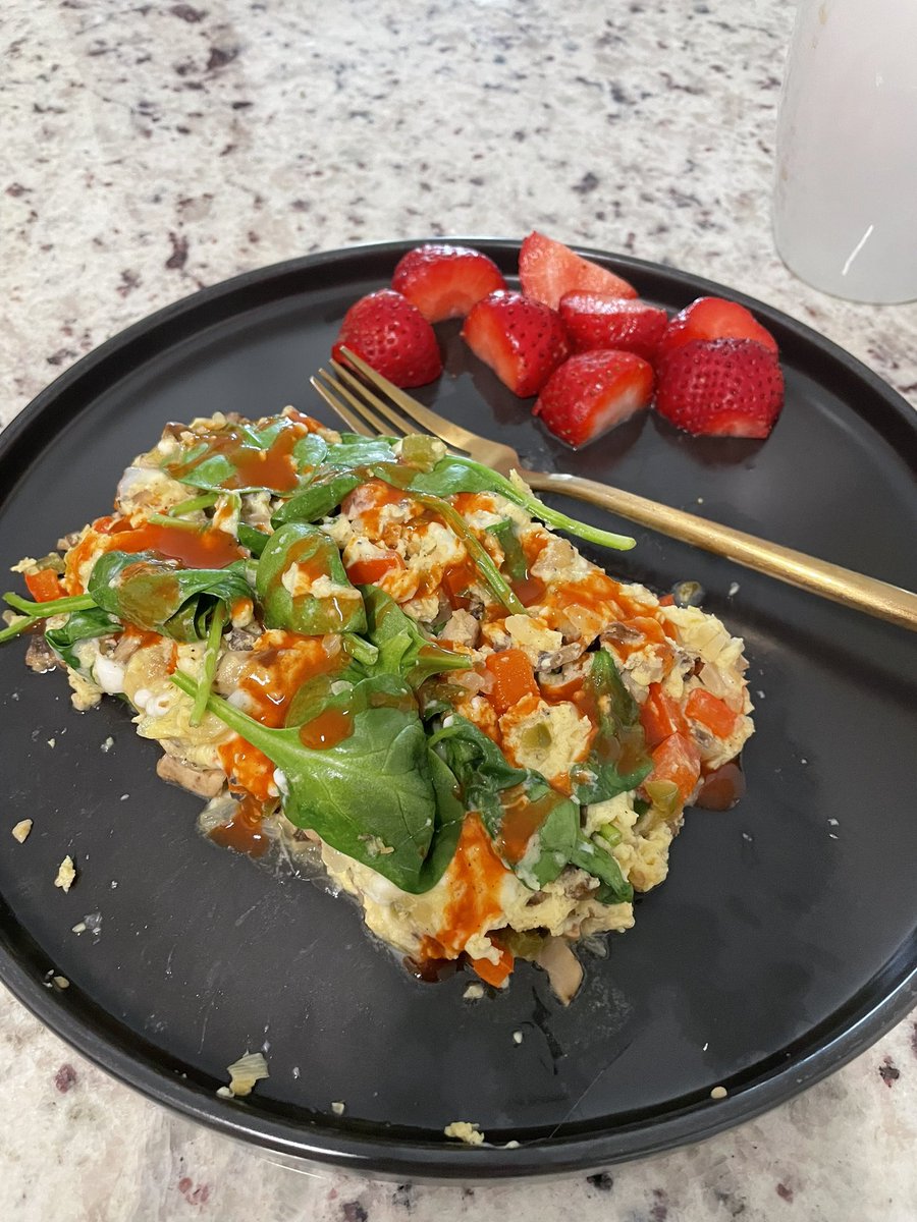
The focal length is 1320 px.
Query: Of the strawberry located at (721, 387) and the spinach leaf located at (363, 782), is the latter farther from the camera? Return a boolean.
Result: false
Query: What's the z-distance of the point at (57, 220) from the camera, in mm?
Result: ~471 mm
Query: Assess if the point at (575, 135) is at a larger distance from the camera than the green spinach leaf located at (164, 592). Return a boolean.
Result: true
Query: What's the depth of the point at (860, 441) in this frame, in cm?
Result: ~37 cm
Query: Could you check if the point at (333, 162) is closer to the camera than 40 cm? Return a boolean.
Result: false
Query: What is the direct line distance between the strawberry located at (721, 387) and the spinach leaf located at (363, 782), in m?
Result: ~0.16 m
